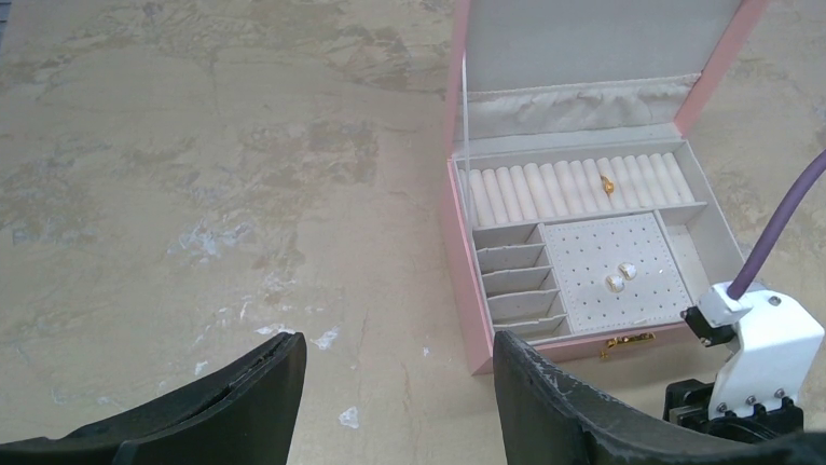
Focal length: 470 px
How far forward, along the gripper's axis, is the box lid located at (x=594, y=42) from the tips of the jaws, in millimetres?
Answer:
approx. 279 millimetres
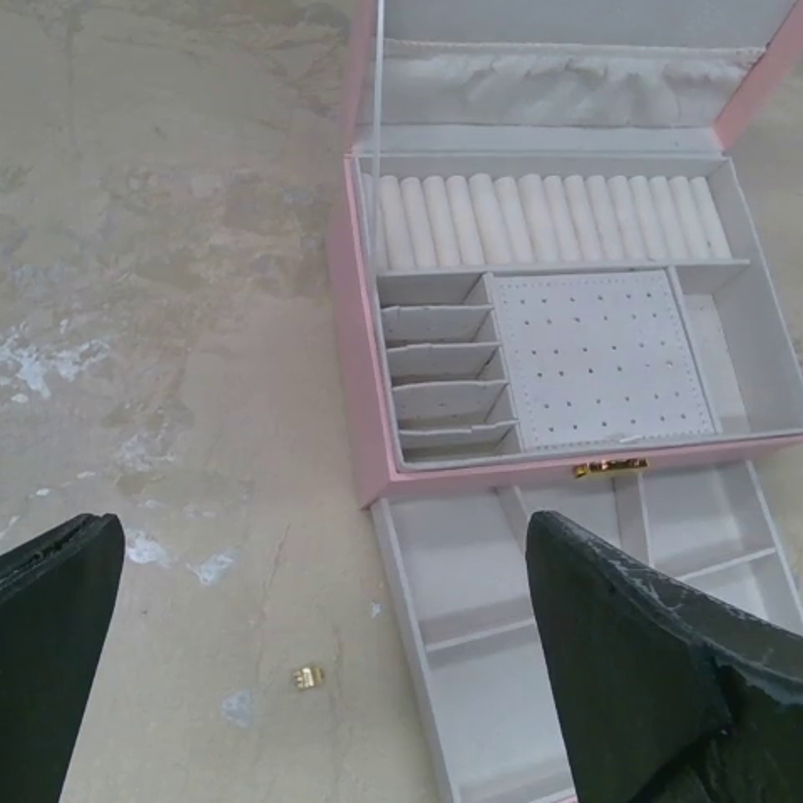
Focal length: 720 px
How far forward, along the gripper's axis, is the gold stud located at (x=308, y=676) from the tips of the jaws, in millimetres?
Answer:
approx. 63 millimetres
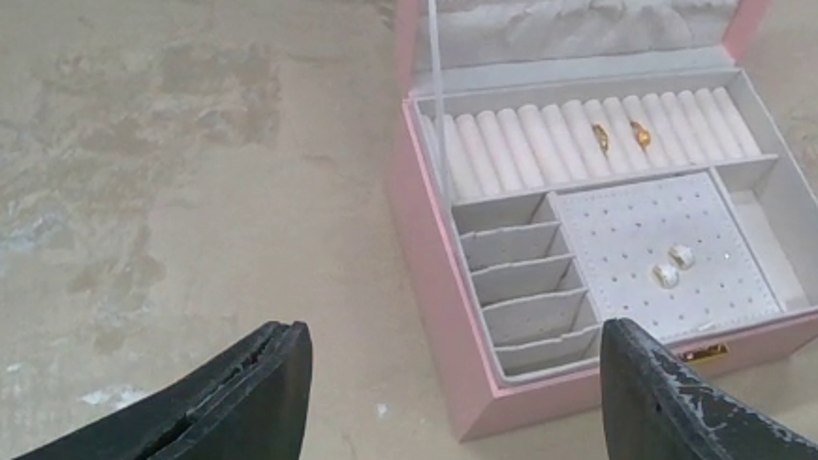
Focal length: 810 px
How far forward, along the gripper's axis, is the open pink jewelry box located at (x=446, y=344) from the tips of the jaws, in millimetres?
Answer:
approx. 150 millimetres
